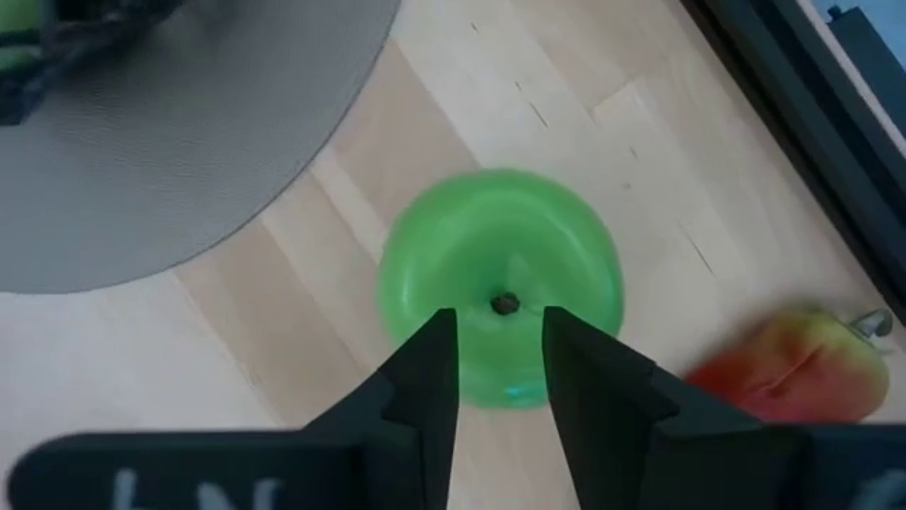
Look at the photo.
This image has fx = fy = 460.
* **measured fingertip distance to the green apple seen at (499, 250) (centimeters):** 5
